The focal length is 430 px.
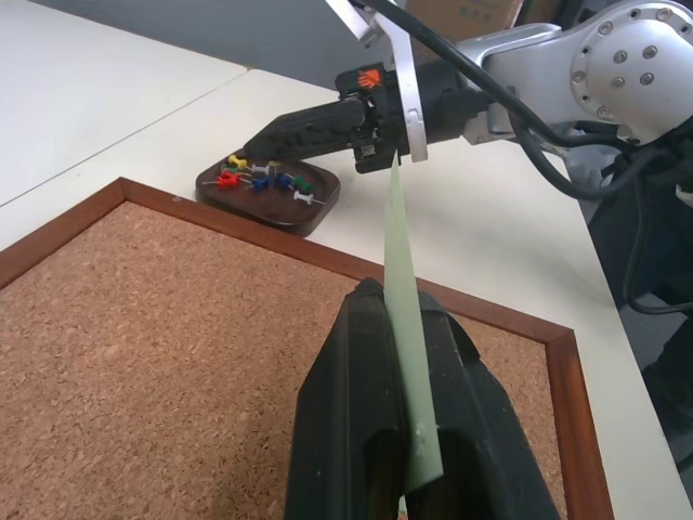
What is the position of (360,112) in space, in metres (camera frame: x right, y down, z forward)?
(0.008, -0.087, 0.246)

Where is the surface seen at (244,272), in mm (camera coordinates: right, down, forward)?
(-57, 5, 241)

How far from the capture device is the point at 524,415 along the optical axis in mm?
203

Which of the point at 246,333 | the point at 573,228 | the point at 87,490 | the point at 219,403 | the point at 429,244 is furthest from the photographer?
the point at 573,228

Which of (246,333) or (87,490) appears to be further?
(246,333)

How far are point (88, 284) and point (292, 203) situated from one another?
5.40 inches

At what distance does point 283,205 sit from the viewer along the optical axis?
0.974ft

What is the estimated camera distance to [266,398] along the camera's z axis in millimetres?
183

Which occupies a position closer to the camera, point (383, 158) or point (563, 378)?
point (563, 378)

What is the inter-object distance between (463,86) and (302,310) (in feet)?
0.500

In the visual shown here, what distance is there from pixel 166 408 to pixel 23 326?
3.13 inches

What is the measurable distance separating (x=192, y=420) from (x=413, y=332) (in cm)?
13.3

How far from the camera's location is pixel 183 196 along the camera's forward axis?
0.305 metres

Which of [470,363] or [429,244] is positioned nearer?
[470,363]

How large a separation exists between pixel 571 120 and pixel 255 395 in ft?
0.719

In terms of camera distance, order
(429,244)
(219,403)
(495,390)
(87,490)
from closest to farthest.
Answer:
(495,390) → (87,490) → (219,403) → (429,244)

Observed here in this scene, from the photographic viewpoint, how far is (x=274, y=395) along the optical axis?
0.184 metres

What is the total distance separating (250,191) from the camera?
11.91 inches

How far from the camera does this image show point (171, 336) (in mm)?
198

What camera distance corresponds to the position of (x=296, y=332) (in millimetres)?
214

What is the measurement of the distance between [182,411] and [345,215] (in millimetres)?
184

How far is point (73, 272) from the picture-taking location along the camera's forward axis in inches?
8.60

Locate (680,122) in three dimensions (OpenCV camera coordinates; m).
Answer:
(0.167, -0.070, 0.211)
